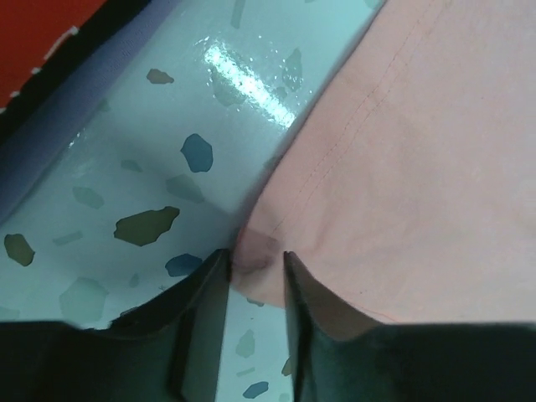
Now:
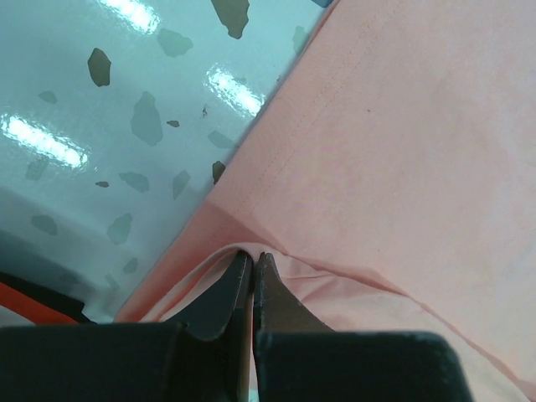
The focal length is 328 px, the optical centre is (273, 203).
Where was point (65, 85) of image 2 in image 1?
out of view
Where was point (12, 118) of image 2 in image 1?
out of view
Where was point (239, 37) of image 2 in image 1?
out of view
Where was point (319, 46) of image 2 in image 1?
out of view
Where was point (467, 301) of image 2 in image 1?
out of view
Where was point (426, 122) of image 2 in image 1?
out of view
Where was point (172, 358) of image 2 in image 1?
on the gripper
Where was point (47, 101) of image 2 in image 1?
out of view
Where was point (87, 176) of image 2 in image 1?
out of view
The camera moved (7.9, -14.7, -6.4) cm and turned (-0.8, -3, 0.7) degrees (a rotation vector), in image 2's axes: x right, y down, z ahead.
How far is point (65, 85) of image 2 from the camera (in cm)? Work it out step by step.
In image 1: out of view, so can't triangulate
Depth by eye ≈ 12.8 cm
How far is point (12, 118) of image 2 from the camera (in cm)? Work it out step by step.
In image 1: out of view, so can't triangulate
Depth by eye ≈ 12.7 cm
